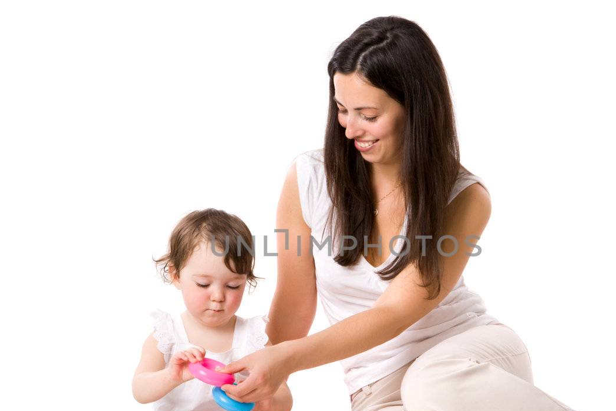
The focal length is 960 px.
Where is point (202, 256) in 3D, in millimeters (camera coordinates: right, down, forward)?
(-280, 136, 2566)

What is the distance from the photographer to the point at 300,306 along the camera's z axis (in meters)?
2.78

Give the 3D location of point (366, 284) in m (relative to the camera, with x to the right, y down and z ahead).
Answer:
(0.16, 0.22, 2.63)

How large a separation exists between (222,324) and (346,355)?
454 millimetres

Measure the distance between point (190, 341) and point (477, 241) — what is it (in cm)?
82

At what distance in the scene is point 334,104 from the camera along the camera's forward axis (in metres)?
2.62

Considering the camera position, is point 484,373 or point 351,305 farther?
point 351,305

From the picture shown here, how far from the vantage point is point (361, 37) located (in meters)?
2.51

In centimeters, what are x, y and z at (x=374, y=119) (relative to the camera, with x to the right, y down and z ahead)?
(17, -22, 249)

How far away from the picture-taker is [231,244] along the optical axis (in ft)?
8.48

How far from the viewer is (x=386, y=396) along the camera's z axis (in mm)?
2576

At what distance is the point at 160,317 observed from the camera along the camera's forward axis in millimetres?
2610

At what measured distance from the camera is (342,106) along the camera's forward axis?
2547 millimetres

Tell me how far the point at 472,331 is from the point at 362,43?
815mm

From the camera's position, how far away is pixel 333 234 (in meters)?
2.70

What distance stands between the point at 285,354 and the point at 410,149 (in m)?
0.64

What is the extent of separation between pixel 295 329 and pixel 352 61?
2.62ft

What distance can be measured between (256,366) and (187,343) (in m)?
0.43

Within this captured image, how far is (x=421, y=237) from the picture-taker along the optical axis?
8.24 feet
